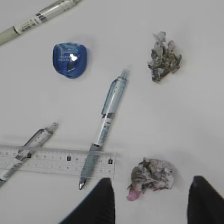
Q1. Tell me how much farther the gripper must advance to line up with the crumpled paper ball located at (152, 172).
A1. about 6.1 inches

